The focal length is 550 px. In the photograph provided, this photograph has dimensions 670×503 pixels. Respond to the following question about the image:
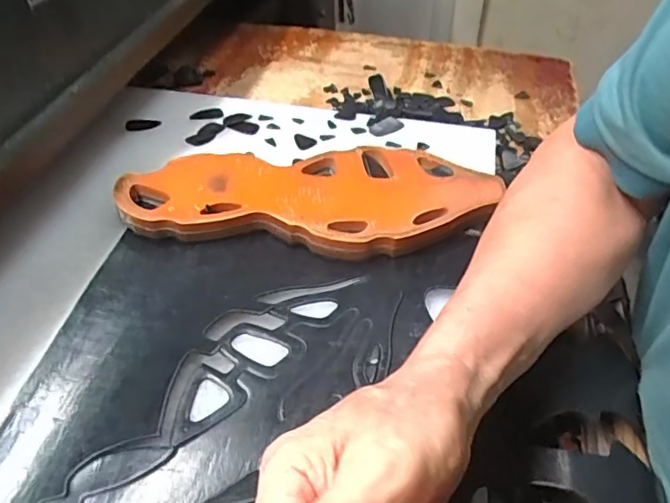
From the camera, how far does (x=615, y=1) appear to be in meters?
1.601

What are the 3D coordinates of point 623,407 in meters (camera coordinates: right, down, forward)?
(0.187, 0.101, 0.355)

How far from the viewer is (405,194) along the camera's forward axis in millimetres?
467

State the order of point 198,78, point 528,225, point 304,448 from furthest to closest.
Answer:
point 198,78 → point 528,225 → point 304,448

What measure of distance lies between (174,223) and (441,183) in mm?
228

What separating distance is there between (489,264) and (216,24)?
23.99 inches

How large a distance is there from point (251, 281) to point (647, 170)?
271 millimetres

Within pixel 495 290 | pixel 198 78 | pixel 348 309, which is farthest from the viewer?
pixel 198 78

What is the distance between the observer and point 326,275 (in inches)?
17.04

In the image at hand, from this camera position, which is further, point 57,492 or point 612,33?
point 612,33

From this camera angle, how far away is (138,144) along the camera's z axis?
1.901ft

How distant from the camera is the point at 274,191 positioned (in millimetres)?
466

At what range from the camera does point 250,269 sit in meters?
0.428

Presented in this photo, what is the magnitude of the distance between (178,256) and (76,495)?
7.65 inches

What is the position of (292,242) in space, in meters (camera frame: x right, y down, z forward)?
(-0.035, -0.008, 0.454)

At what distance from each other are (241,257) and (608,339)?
284mm

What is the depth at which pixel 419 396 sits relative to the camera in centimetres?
22.5

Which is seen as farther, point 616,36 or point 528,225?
point 616,36

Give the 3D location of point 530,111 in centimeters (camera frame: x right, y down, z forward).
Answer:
(23.8, -17.1, 67.3)

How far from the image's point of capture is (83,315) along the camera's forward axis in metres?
0.400

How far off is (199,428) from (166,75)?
0.521m

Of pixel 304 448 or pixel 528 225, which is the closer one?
pixel 304 448

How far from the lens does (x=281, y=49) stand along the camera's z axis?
0.769m
